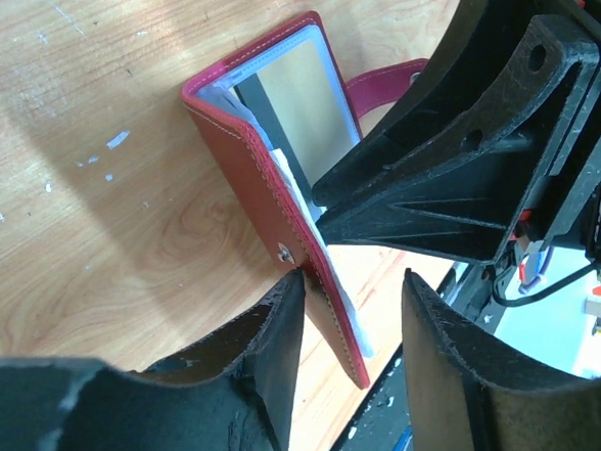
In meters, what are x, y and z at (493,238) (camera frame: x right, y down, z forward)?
(0.081, 0.006, 0.178)

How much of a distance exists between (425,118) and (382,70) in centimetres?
6.6

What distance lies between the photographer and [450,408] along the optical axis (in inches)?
2.74

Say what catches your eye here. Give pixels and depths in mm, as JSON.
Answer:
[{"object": "maroon card holder", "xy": [248, 172], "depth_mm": 153}]

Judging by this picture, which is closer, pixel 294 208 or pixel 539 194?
pixel 294 208

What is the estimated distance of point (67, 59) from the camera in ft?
0.480

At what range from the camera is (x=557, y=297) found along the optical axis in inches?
23.97

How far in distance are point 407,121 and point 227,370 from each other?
139 mm

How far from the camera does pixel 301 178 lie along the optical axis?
216mm

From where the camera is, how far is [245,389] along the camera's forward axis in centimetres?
6.7

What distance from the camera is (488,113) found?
139mm

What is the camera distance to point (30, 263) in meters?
0.147

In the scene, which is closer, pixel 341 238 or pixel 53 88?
pixel 53 88

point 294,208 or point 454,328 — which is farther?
point 294,208

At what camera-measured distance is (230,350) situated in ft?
0.274

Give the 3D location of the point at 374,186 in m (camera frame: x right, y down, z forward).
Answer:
(0.029, -0.015, 0.172)

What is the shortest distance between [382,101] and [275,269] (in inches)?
4.27

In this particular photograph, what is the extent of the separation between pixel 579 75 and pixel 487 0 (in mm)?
53
